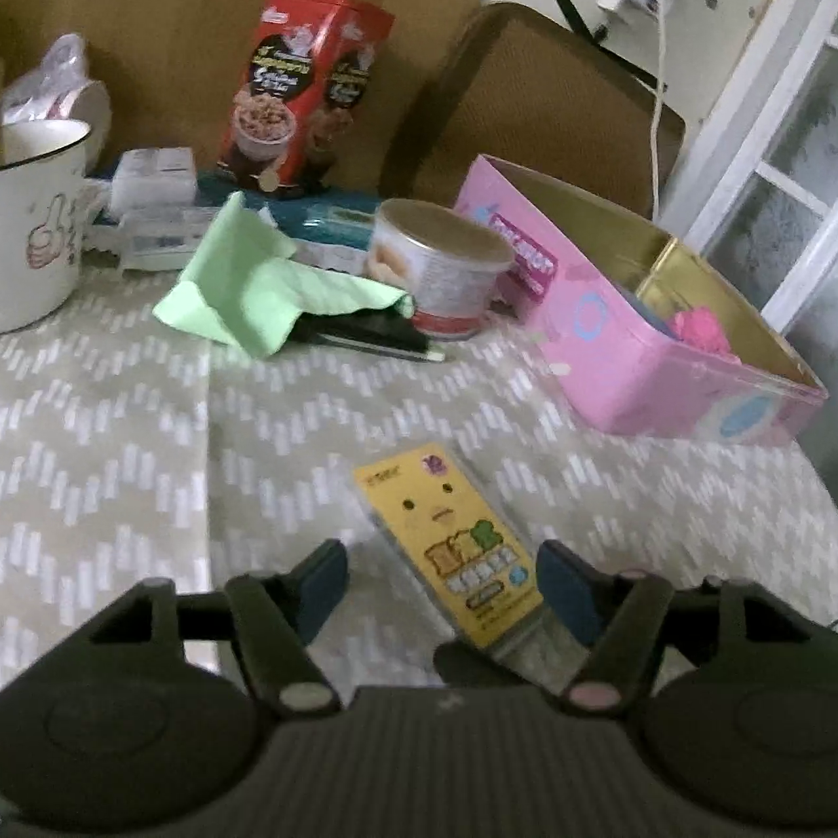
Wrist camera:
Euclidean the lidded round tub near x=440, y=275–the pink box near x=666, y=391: 14.0cm.
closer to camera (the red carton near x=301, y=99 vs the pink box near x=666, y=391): The pink box.
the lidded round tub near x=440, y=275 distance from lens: 24.2cm.
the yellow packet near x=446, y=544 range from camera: 17.3cm.
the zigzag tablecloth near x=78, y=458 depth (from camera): 13.8cm.
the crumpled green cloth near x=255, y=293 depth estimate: 22.3cm.
